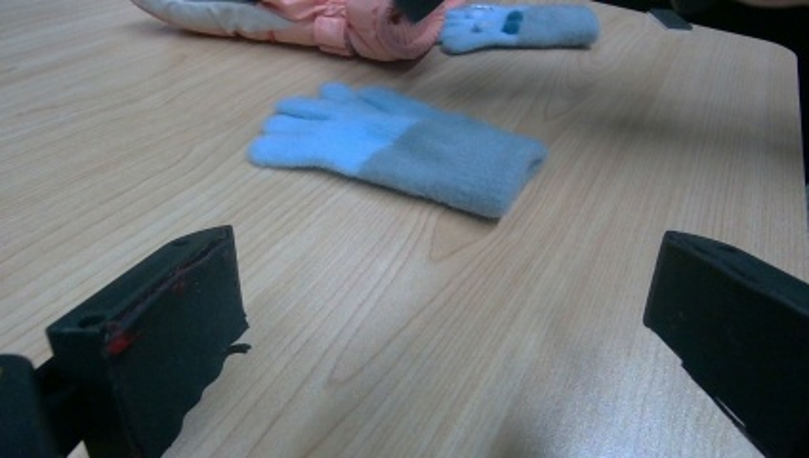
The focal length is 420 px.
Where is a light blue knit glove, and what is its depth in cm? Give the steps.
Position in the image: (481, 25)
Endpoints: (442, 29), (599, 22)
Size in pixels = √((599 - 442)² + (29 - 22)²) = 157 px
Actual size ≈ 11.7 cm
Depth = focal length · actual size / size in pixels = 420 · 11.7 / 157 = 31.3 cm
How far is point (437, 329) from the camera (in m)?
0.138
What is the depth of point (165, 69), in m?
0.258
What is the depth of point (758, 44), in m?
0.341
